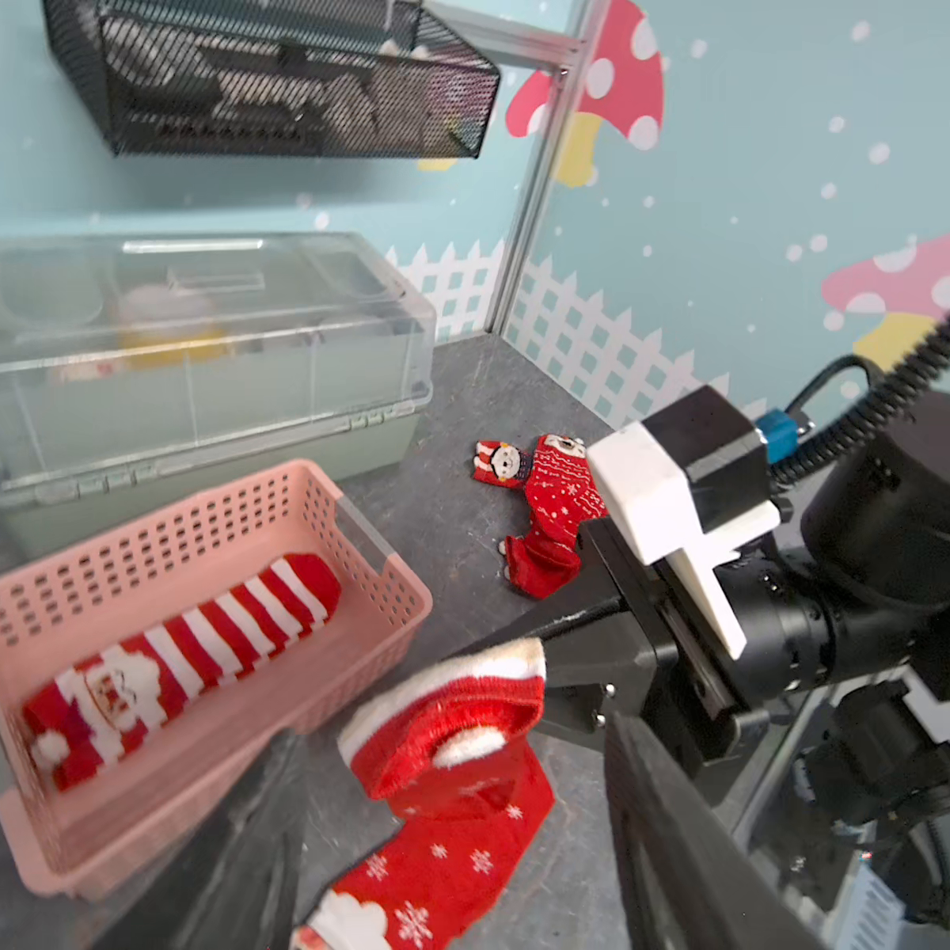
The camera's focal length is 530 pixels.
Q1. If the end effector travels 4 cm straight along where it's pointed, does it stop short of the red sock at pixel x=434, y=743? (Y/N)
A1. Y

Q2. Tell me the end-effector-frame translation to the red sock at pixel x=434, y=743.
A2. 0.7 cm left, then 6.4 cm down, then 5.1 cm forward

